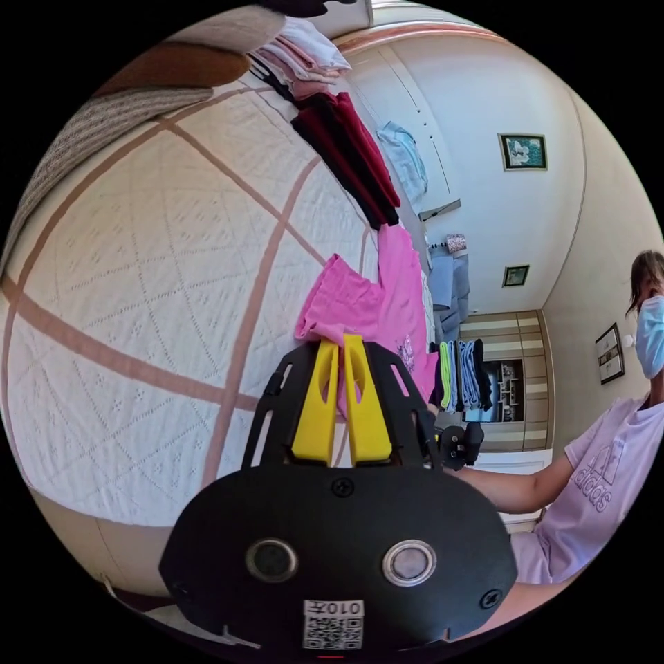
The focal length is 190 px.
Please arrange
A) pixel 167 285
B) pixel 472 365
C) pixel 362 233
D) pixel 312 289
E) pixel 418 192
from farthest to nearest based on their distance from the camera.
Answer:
pixel 418 192 → pixel 472 365 → pixel 362 233 → pixel 312 289 → pixel 167 285

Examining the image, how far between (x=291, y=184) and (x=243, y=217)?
0.401ft

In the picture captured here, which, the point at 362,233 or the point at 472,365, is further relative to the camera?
the point at 472,365

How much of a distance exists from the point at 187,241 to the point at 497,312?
5.624 meters

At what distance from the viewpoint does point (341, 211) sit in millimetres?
337

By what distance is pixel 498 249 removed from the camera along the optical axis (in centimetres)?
225.4

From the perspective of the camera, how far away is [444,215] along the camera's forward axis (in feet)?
6.740

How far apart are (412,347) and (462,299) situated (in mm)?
3554

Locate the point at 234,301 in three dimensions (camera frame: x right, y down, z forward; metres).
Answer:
(-0.091, -0.032, 0.159)

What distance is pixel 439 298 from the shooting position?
2.332 m

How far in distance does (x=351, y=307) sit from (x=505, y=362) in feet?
17.994

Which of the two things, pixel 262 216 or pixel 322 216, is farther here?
pixel 322 216

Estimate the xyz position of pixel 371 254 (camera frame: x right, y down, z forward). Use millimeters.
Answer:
(89, -200, 436)

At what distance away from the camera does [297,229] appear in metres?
0.235

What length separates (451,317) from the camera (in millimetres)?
3559

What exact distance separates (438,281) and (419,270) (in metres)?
1.808

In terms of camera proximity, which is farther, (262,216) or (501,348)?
(501,348)

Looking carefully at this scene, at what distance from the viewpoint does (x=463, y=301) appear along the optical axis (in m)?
3.359

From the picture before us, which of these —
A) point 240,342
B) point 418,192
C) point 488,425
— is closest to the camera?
point 240,342

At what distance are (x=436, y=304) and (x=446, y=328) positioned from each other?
72.16 inches

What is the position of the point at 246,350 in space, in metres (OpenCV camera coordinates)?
(-0.081, 0.012, 0.167)

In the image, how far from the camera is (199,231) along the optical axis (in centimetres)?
13.0

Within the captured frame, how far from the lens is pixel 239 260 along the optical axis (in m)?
0.165
